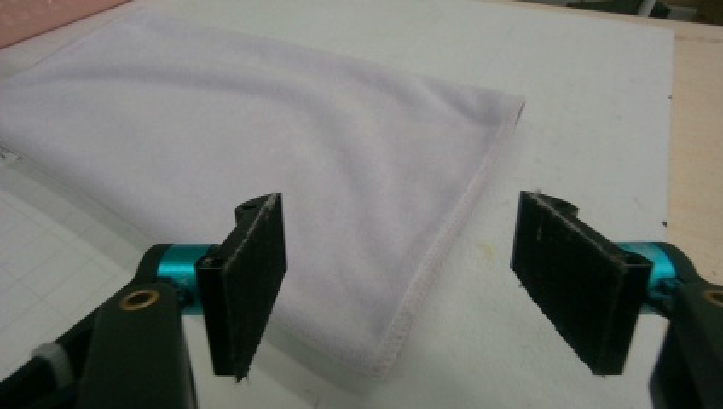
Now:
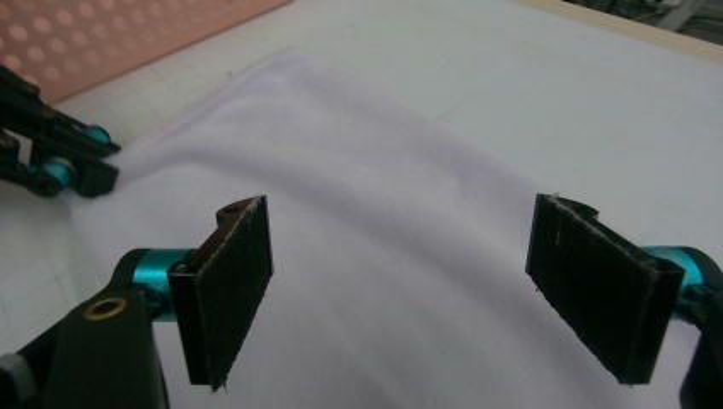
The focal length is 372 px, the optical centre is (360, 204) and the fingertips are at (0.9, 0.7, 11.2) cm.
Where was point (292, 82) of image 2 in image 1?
[144, 28]
